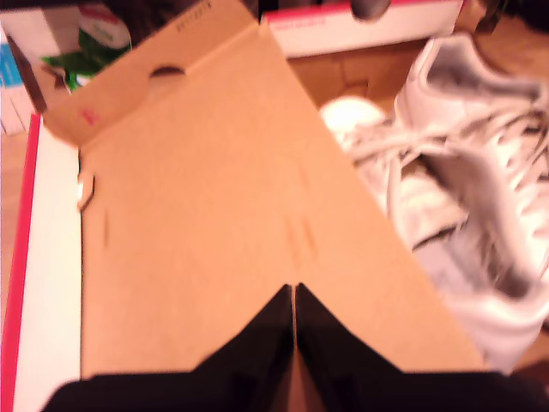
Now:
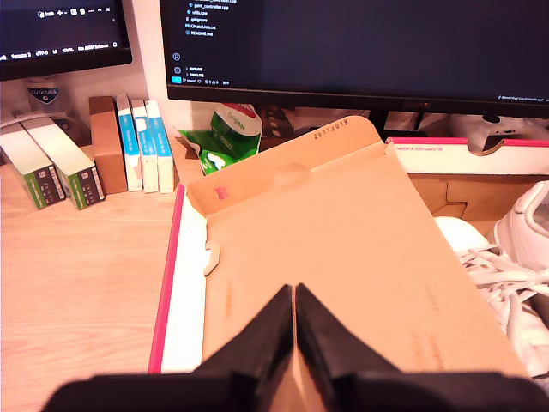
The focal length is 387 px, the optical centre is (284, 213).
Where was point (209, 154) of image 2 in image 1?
[78, 78]
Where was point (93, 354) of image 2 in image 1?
out of view
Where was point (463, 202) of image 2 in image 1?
[363, 81]
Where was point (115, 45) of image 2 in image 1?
out of view
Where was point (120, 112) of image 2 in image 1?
out of view
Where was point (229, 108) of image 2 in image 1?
[91, 20]
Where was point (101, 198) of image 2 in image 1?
out of view
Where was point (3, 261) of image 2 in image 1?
out of view
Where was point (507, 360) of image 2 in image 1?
[375, 224]
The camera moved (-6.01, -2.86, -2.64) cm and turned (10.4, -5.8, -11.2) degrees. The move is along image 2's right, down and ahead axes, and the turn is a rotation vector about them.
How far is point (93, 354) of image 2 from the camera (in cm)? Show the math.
Same point in image 1: out of view, so can't triangulate
Depth by eye ~ 30.7 cm
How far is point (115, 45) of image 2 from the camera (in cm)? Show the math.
Same point in image 1: out of view, so can't triangulate
Depth by eye ~ 43.5 cm
